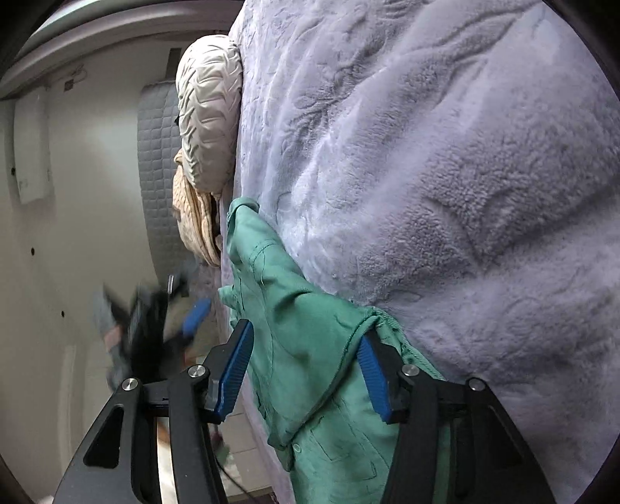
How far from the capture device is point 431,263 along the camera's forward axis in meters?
0.074

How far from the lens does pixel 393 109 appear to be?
0.227 feet

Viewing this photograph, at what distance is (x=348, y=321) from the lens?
103 millimetres

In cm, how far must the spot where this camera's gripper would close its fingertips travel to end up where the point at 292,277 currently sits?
3.3

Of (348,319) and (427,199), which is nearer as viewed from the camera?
(427,199)

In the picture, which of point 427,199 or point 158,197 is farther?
point 158,197

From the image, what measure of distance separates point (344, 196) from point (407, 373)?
0.082 metres

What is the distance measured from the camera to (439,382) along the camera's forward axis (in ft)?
0.215

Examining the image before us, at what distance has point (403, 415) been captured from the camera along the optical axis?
60 mm

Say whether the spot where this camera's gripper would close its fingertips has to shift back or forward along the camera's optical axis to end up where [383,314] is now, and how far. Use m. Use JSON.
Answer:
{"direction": "back", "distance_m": 0.031}

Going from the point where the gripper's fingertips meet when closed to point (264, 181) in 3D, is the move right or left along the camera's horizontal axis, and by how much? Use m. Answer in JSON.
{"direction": "left", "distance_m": 0.037}

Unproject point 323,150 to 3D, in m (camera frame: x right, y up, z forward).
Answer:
(0.010, 0.061, 0.118)

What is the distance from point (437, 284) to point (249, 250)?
0.431 feet

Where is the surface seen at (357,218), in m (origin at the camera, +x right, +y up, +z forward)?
(0.023, 0.020, 0.104)

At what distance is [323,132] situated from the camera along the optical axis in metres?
0.113

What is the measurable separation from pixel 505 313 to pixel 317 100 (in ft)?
0.422

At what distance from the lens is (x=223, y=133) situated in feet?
1.097

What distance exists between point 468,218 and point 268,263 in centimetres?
12.2

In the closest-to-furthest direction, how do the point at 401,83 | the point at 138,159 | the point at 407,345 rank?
the point at 401,83 < the point at 407,345 < the point at 138,159

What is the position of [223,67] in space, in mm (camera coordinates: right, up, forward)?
(-125, 299, 255)

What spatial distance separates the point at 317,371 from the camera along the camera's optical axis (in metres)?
0.120

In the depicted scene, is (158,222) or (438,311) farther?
(158,222)

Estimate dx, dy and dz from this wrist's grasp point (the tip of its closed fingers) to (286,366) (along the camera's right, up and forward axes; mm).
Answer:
(-14, -33, 24)

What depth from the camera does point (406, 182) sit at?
74 mm

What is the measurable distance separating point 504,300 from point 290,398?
0.144m

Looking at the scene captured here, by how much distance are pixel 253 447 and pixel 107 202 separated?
2.282m

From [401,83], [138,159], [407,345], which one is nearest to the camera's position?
[401,83]
